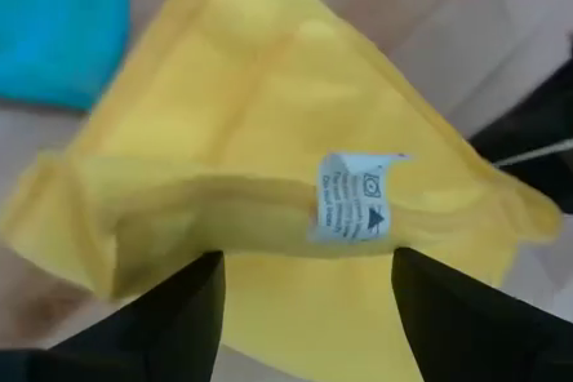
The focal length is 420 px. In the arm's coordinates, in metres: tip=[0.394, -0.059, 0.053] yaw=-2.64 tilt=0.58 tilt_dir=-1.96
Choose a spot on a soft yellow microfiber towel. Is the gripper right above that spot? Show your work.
Soft yellow microfiber towel: at (254, 88)
Going straight down, the gripper lands at: (229, 246)
Error right in the image ≈ 0.004 m
Error up in the image ≈ 0.058 m
Image right, in the arm's axes = (cos(yaw), sin(yaw)) = (cos(-2.64), sin(-2.64)) = (-0.877, -0.481)
Image up, in the arm's axes = (-sin(yaw), cos(yaw)) = (0.481, -0.877)
Move = error right × image right + error up × image up = 0.004 × (-0.877, -0.481) + 0.058 × (0.481, -0.877) = (0.024, -0.053) m
Goal = tip + move = (0.394, -0.059) + (0.024, -0.053) = (0.418, -0.112) m
Distance to move = √(0.024² + (-0.053)²) = 0.058 m
Lined up (within 0.02 m)? 0.058 ≥ 0.02, so no
